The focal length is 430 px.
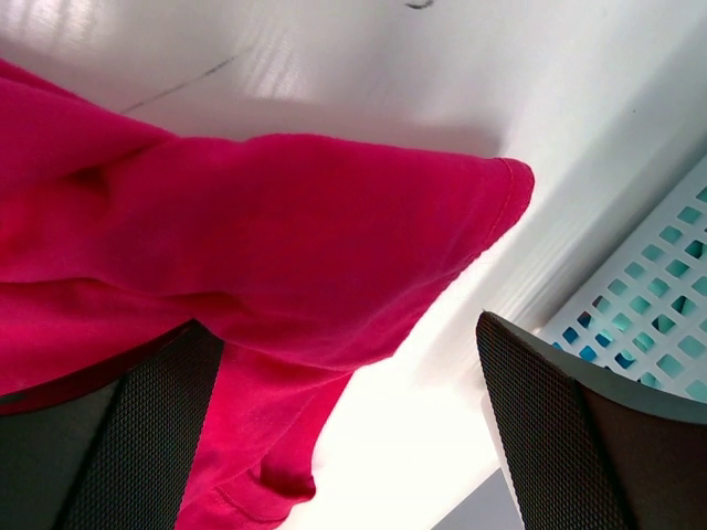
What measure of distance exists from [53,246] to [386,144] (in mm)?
96

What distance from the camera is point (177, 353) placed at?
0.110 metres

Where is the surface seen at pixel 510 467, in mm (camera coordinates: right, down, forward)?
(42, 55, 116)

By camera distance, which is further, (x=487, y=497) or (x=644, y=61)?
(x=487, y=497)

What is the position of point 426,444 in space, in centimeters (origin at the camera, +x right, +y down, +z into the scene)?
(4.6, 11.6, 27.7)

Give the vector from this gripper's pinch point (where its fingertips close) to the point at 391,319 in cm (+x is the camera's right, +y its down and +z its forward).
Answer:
(1.7, 0.3, 1.6)

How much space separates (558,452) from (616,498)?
0.063 feet

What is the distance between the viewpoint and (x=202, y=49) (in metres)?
0.103

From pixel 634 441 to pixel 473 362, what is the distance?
17.5 centimetres

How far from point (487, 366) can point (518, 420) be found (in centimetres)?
2.8

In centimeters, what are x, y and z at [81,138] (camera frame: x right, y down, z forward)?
(-6.1, -2.8, 9.6)

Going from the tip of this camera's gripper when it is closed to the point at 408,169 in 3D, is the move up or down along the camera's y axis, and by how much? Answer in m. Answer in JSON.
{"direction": "up", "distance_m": 0.046}

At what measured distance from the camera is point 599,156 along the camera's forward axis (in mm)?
176

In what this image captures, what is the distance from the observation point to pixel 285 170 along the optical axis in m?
0.116

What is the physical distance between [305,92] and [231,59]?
21 millimetres

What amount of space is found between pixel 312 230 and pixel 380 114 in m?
0.041

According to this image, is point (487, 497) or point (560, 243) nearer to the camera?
point (560, 243)

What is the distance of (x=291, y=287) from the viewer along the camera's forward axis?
0.428 feet

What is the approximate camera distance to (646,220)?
20.1 centimetres

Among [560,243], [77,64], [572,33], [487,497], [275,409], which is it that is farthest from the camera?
[487,497]

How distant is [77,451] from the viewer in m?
0.071

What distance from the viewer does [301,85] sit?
11.6 centimetres

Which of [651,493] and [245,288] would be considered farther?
[245,288]

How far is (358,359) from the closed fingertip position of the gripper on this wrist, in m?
0.028

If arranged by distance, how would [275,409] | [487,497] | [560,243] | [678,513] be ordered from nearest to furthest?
[678,513], [275,409], [560,243], [487,497]

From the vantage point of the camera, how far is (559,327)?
218 millimetres

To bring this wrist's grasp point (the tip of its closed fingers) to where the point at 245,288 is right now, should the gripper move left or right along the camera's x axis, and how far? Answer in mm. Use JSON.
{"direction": "left", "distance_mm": 29}
